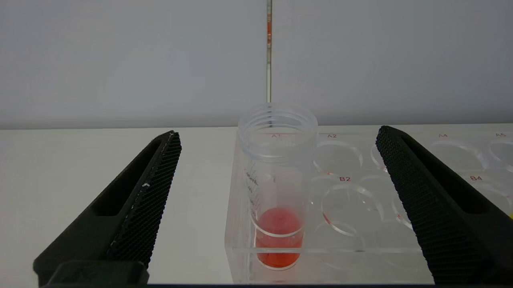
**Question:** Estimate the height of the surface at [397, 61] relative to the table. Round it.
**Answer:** Its height is 6cm.

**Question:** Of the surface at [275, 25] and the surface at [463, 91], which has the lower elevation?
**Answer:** The surface at [463, 91] is lower.

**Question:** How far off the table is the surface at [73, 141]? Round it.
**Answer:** Its height is 0cm.

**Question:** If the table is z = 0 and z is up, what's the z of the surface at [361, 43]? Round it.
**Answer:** Its height is 8cm.

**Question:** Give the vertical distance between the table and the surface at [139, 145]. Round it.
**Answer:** Its height is 0cm.

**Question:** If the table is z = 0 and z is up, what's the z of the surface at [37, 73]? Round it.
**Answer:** It's 6cm up.

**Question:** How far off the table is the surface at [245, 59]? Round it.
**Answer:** Its height is 7cm.

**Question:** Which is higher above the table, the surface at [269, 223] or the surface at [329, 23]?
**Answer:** It's the surface at [329, 23].

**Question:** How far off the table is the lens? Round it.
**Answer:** It's 18cm up.

